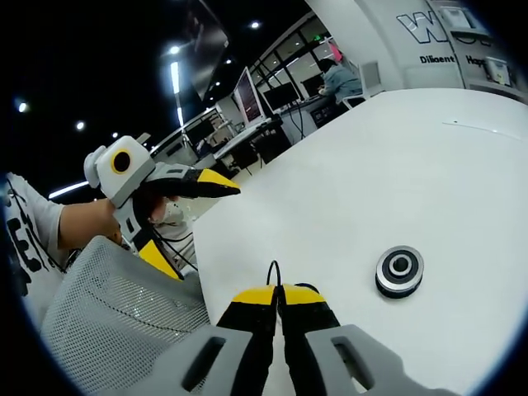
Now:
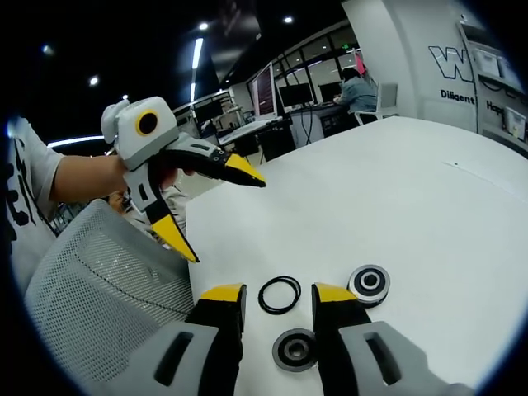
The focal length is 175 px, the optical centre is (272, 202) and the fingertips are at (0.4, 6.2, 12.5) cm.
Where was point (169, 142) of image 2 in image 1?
[147, 174]
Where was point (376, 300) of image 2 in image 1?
[411, 287]
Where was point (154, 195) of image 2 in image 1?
[139, 225]
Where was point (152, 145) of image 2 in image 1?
[131, 181]
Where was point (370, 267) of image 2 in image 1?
[398, 249]
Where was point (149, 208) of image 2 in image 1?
[136, 238]
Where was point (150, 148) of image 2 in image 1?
[131, 184]
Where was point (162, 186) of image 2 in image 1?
[152, 215]
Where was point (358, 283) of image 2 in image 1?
[387, 270]
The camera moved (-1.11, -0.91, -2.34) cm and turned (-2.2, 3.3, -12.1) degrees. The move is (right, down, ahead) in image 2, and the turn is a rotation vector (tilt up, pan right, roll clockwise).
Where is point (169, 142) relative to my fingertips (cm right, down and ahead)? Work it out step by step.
Match in image 1: (147, 174)
Lens distortion: too large to triangulate
Estimated depth ≈ 17.3 cm
Right of the camera ≈ -12.2 cm
Down from the camera ≈ -7.2 cm
Offset = (right, down, depth) - fingertips = (-12.2, -7.2, 17.3) - (0.4, 6.2, 12.5) = (-12.6, -13.4, 4.8) cm
Is that point where the fingertips would close? no
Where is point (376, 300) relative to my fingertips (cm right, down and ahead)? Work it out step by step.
Match in image 1: (411, 287)
Lens distortion: too large to triangulate
Estimated depth ≈ 11.8 cm
Right of the camera ≈ 9.3 cm
Down from the camera ≈ 8.7 cm
Offset = (right, down, depth) - fingertips = (9.3, 8.7, 11.8) - (0.4, 6.2, 12.5) = (8.9, 2.5, -0.7) cm
Is that point where the fingertips would close? no
